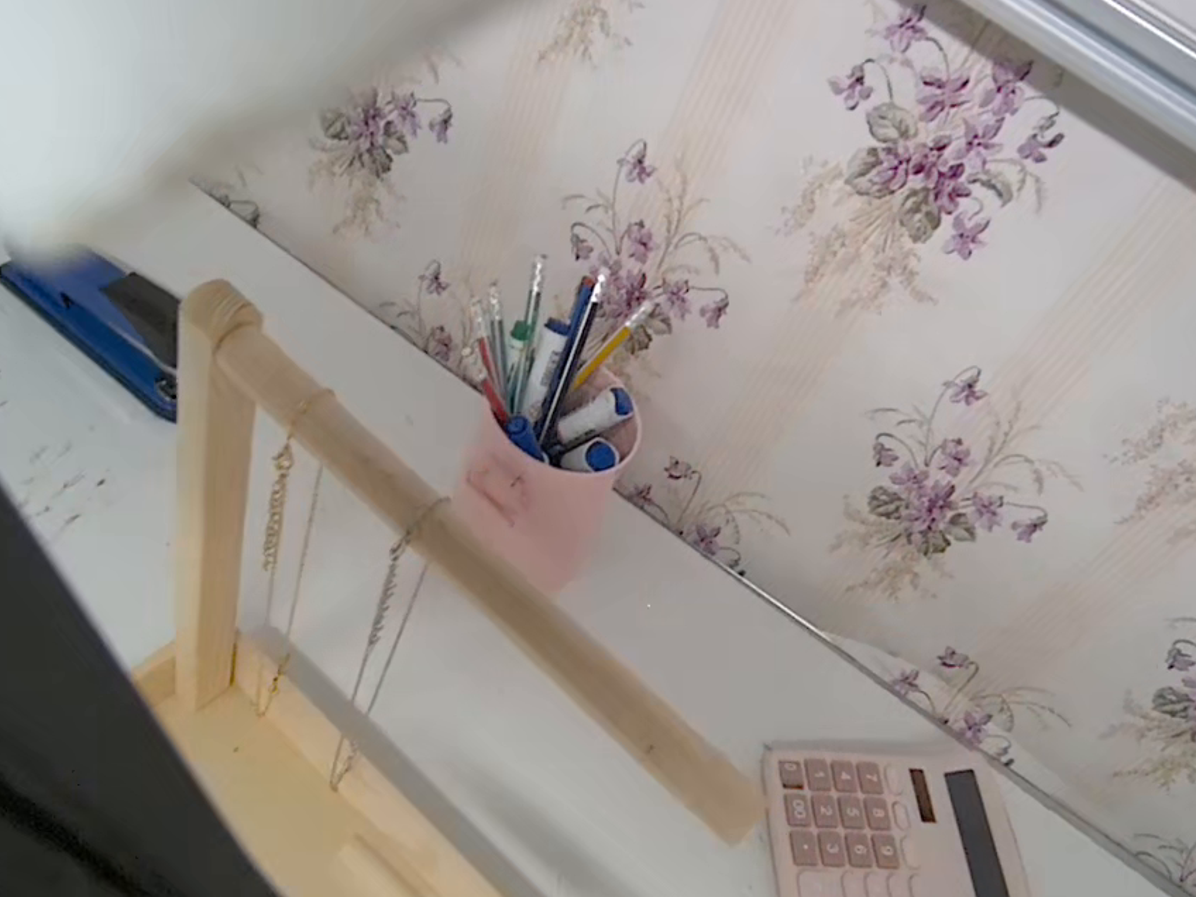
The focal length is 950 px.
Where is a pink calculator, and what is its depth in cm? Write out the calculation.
Location: (899, 873)
Edges: (776, 868), (1016, 843)
Size in the image = sqrt((1016 - 776)^2 + (868 - 843)^2) = 241 px
Physical size: about 14.9 cm
Distance = focal length * physical size / size in the image = 950 * 14.9 / 241 = 58.7 cm
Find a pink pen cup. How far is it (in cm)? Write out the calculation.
Location: (532, 509)
Edges: (466, 465), (609, 503)
Size in the image = sqrt((609 - 466)^2 + (503 - 465)^2) = 148 px
Physical size: about 8.4 cm
Distance = focal length * physical size / size in the image = 950 * 8.4 / 148 = 53.9 cm
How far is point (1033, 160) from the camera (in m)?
0.482
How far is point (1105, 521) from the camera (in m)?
0.569
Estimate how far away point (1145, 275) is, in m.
0.488
